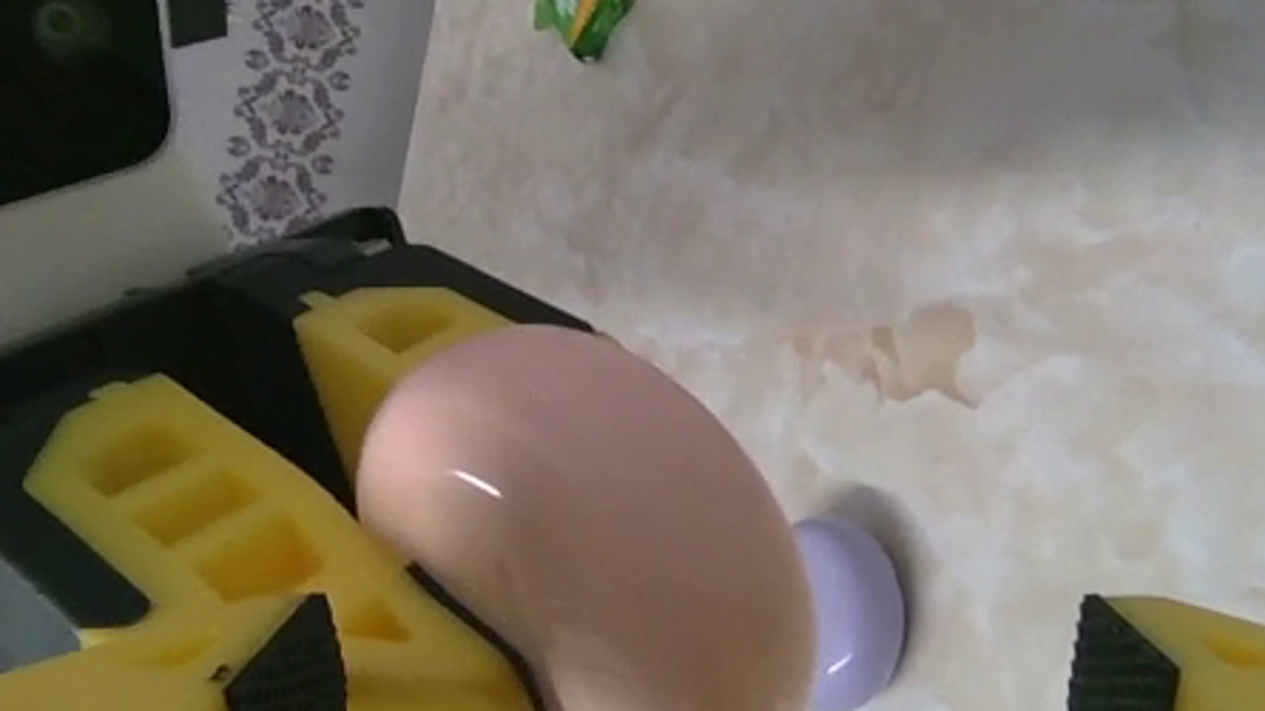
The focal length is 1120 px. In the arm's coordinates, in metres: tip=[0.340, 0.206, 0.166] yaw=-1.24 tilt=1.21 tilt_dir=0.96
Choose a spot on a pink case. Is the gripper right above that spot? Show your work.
Pink case: at (595, 575)
Going straight down, the gripper lands at: (713, 653)
Offset right in the picture ≈ -0.001 m
Offset up in the picture ≈ 0.006 m
Picture right, in the arm's axes = (cos(yaw), sin(yaw)) = (cos(-1.24), sin(-1.24)) = (0.325, -0.946)
Picture up, in the arm's axes = (-sin(yaw), cos(yaw)) = (0.946, 0.325)
Move = offset right × picture right + offset up × picture up = -0.001 × (0.325, -0.946) + 0.006 × (0.946, 0.325) = (0.005, 0.003) m
Target = tip + move = (0.340, 0.206) + (0.005, 0.003) = (0.345, 0.209) m
Distance to move = √(0.005² + 0.003²) = 0.006 m
Lined up (within 0.02 m)? 0.006 < 0.02, so yes
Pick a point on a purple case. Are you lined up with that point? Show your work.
Purple case: at (854, 612)
Going straight down, the gripper lands at: (713, 653)
Offset right in the picture ≈ -0.142 m (as if seen from straight overhead; perspective puts the point's pixel right of the landing spot)
Offset up in the picture ≈ 0.019 m
Picture right, in the arm's axes = (cos(yaw), sin(yaw)) = (cos(-1.24), sin(-1.24)) = (0.325, -0.946)
Picture up, in the arm's axes = (-sin(yaw), cos(yaw)) = (0.946, 0.325)
Move = offset right × picture right + offset up × picture up = -0.142 × (0.325, -0.946) + 0.019 × (0.946, 0.325) = (-0.028, 0.141) m
Target = tip + move = (0.340, 0.206) + (-0.028, 0.141) = (0.312, 0.347) m
Distance to move = √((-0.028)² + 0.141²) = 0.144 m
Lined up (within 0.02 m)? 0.144 ≥ 0.02, so no
